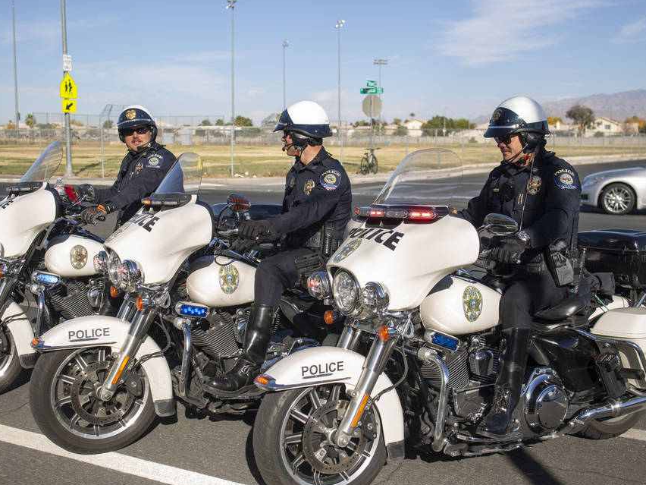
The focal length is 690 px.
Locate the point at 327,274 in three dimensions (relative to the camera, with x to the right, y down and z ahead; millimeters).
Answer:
(25, 163, 3553)

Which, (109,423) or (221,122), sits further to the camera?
(221,122)

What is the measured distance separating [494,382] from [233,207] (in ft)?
6.60

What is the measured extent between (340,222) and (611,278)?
1796 mm

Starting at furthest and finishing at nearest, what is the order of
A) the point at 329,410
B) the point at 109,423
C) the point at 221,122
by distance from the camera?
the point at 221,122 → the point at 109,423 → the point at 329,410

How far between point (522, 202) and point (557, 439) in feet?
4.93

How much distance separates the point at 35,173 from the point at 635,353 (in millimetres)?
4453

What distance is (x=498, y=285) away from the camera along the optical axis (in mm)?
3974

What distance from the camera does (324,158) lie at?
4954mm

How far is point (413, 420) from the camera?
3.65 metres

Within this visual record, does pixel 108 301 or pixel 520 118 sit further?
pixel 108 301

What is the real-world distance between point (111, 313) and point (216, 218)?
119 centimetres

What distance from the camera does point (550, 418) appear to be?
3.76 meters

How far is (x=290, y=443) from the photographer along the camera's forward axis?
3.41m

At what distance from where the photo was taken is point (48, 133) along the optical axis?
3984cm

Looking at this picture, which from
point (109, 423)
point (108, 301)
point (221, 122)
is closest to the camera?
point (109, 423)

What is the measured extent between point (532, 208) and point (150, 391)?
257 centimetres

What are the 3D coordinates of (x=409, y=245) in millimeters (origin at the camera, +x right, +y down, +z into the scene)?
(426, 15, 3442)

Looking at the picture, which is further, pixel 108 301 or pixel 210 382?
pixel 108 301

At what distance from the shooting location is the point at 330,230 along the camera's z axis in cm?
484

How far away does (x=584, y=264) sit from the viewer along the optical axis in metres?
4.55

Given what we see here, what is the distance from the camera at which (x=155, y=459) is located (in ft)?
13.0

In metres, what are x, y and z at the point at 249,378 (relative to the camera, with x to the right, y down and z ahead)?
(-0.44, 0.82, 4.17)
